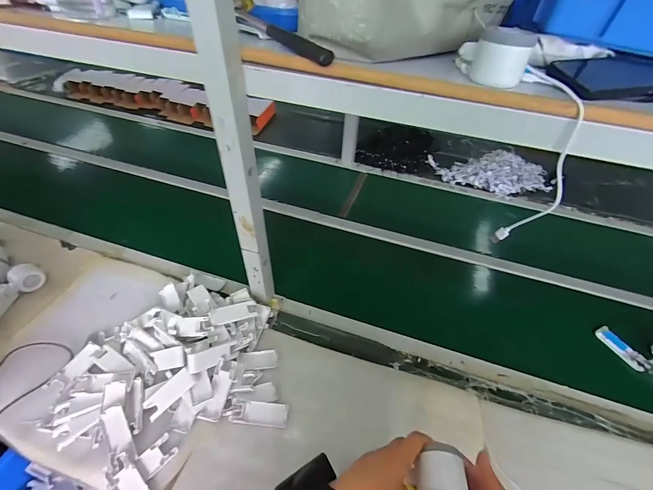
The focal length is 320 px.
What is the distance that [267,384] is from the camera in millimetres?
646

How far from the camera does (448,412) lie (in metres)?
0.617

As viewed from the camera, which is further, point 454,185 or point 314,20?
point 454,185

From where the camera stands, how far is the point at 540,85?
0.392 meters

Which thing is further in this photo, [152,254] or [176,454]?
[152,254]

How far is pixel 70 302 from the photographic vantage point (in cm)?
72.2

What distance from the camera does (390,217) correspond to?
1.207 meters

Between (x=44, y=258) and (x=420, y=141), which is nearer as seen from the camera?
(x=44, y=258)

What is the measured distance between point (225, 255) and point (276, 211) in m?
0.214

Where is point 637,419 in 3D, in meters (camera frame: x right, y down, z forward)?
(0.616, 0.344, 0.635)

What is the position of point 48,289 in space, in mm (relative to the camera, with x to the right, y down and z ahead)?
(-696, 110, 801)

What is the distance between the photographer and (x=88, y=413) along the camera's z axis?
23.04 inches

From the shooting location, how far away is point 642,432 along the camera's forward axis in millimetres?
620

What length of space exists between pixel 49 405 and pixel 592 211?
156.5 cm

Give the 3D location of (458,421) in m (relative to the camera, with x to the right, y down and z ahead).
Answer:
(0.251, 0.335, 0.610)

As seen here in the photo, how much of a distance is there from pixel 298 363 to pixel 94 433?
37.6cm

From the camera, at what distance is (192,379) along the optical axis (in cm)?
60.1

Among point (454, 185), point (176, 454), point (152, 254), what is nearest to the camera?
point (176, 454)

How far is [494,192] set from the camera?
1144 millimetres

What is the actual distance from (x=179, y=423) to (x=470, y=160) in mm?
1239

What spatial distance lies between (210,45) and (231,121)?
95mm

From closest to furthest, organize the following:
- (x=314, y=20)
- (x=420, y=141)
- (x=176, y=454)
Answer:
(x=314, y=20), (x=176, y=454), (x=420, y=141)

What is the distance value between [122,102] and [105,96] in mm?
102
